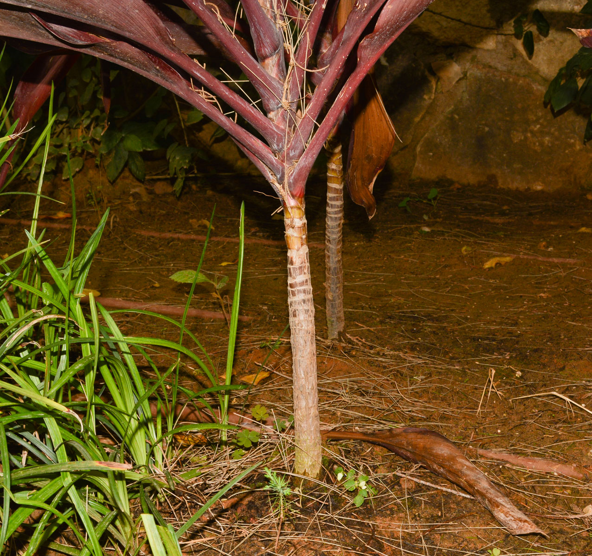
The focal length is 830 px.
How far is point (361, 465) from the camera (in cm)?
120.0
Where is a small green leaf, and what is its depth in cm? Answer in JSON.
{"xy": [189, 277], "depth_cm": 139.5}
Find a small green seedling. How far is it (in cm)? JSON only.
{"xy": [204, 279], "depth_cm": 131.6}
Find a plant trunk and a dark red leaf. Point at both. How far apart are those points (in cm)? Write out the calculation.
Plant trunk: pixel (302, 344), depth ~ 112.6 cm
Dark red leaf: pixel (39, 85), depth ~ 115.1 cm
Gap in the image plane ~ 51.1 cm
Depth gap = 115.1 - 112.6 = 2.5 cm
Straight-line distance = sqrt(gap in the image plane**2 + depth gap**2) = sqrt(51.1**2 + 2.5**2) = 51.2 cm
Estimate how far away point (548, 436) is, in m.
1.262
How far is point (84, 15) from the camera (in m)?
0.972
